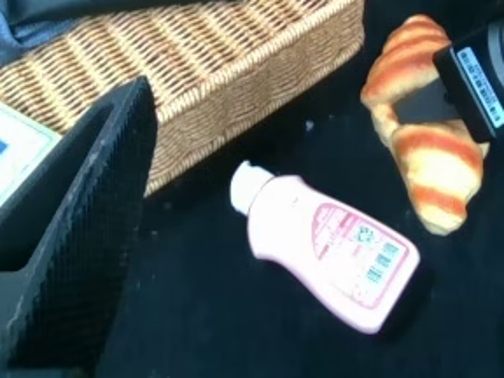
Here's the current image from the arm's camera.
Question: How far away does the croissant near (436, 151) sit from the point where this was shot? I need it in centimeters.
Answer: About 32.4 centimeters.

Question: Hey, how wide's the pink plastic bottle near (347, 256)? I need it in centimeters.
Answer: About 4.4 centimeters.

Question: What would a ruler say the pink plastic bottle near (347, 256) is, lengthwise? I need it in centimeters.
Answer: About 10.9 centimeters.

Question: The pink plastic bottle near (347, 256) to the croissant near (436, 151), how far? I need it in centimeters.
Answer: About 7.9 centimeters.

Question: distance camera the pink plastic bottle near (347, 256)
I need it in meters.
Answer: About 0.298 meters.

